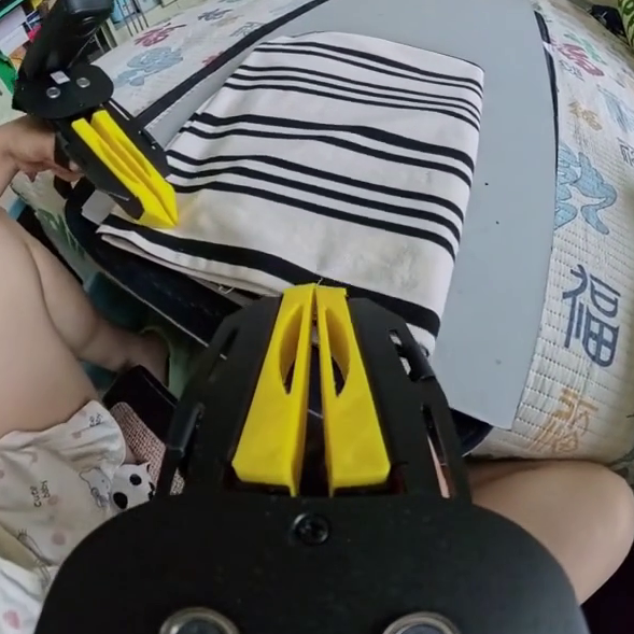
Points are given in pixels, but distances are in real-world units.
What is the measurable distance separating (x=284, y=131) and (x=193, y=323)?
10.95 inches

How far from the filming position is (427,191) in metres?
0.301

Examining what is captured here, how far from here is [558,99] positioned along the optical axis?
0.451 m

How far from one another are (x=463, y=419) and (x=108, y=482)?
17.19 inches

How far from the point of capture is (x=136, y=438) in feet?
1.728

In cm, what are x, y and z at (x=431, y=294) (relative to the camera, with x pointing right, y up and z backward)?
(10.3, 2.0, -26.1)

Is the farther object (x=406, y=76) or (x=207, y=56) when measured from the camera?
(x=207, y=56)

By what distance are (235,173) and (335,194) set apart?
0.136 meters

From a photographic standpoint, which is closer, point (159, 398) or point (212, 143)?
point (212, 143)

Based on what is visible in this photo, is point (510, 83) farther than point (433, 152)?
Yes

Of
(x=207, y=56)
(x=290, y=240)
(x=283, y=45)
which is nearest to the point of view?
(x=290, y=240)

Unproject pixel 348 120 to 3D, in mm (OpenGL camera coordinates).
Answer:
(43, 265, -355)

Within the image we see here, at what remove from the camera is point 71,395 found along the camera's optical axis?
418mm

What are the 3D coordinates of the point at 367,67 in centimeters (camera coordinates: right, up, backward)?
(8.4, 40.9, -39.1)

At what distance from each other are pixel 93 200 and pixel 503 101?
0.746 m

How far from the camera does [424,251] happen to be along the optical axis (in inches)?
10.83

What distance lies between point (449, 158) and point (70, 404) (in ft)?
2.233

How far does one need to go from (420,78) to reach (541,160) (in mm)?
238

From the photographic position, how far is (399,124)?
341 millimetres

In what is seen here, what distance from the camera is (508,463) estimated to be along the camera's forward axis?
0.368 metres

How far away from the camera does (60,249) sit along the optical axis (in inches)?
27.20

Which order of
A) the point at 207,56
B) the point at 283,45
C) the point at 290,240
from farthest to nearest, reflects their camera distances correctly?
the point at 207,56
the point at 283,45
the point at 290,240

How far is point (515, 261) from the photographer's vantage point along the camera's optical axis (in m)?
0.319
